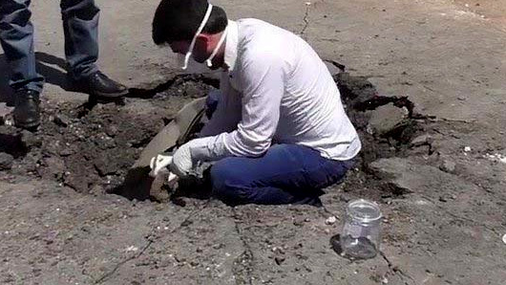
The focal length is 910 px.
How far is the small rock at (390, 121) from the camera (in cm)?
462.9
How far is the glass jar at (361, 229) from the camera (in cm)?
333.2
